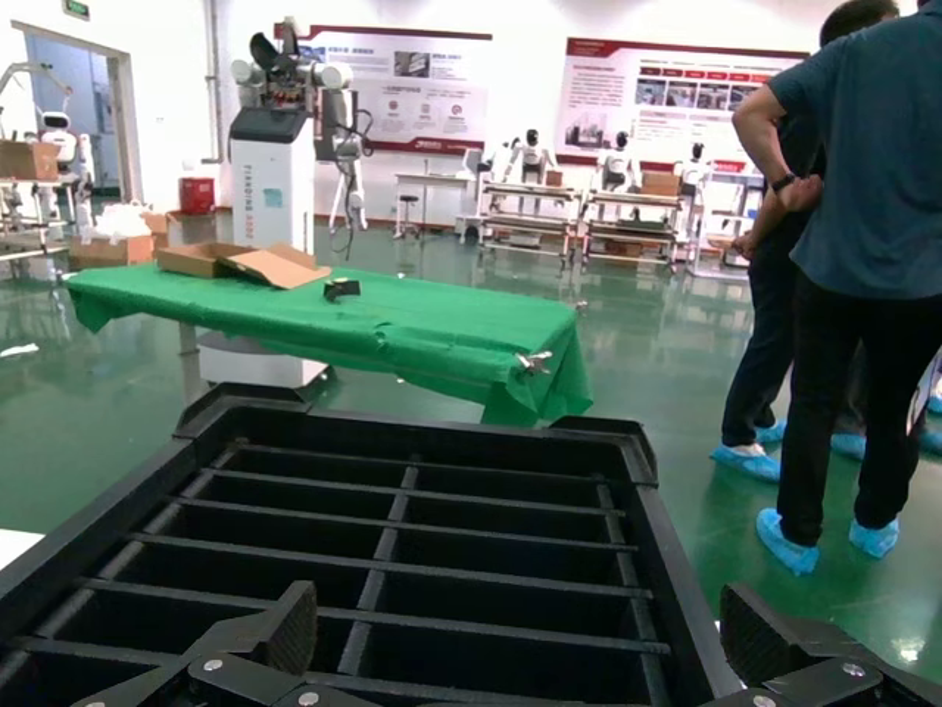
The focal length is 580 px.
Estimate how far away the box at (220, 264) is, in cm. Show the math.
True span ~ 45.3 cm
Opposite edges: (158, 263), (325, 267)
Apparent span = sqrt((325 - 158)**2 + (267 - 263)**2) = 167 px
Depth = focal length * true span / apparent span = 580 * 45.3 / 167 = 157.3 cm
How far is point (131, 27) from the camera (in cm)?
583.0
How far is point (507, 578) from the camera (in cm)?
32.0
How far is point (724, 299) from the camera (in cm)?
532.4
